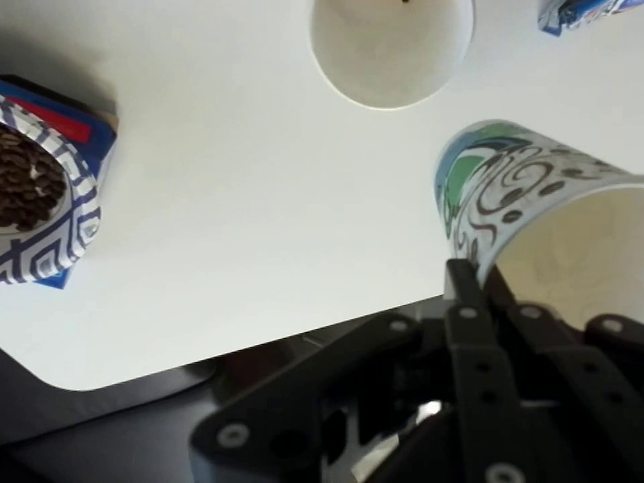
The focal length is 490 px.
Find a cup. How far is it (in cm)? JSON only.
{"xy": [389, 44], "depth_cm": 33.1}
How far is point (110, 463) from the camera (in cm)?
111.4
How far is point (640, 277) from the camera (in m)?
0.188
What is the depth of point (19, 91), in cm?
32.3
